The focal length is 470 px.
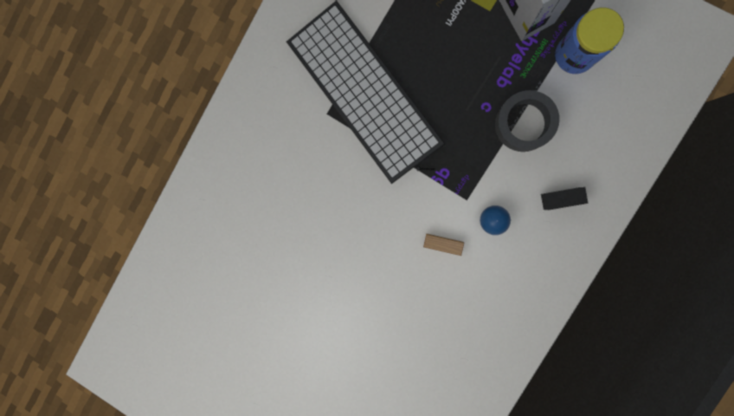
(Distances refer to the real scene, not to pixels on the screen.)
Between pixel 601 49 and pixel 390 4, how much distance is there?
1.319 feet

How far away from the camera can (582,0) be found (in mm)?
889

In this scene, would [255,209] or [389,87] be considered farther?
[255,209]

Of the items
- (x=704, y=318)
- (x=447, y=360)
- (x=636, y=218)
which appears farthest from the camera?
(x=636, y=218)

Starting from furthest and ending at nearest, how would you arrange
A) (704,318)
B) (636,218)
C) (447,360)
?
(636,218) → (447,360) → (704,318)

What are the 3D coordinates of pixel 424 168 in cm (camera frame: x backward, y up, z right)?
(-93.0, 7.7, 11.3)

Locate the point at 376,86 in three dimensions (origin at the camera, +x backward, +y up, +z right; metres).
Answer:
(-0.928, 0.238, 0.018)

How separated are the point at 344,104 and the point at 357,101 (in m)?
0.028

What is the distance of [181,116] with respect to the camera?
5.935ft

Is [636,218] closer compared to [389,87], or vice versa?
[389,87]

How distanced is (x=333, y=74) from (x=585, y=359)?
2.765 ft

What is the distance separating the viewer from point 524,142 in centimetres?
86.3

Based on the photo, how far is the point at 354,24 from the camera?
3.066ft

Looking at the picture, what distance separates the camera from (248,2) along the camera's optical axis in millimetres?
1763

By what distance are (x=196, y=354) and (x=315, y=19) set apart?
2.413ft

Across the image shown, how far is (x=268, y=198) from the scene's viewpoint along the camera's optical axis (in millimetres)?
980

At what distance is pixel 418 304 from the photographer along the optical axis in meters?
0.943

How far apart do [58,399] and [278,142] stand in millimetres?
1675

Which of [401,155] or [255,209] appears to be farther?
[255,209]

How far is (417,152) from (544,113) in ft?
0.808

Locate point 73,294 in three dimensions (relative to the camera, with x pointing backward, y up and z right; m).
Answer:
(-1.887, -0.343, -1.169)

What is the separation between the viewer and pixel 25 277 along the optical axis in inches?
75.33

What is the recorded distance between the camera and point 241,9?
176.8 cm
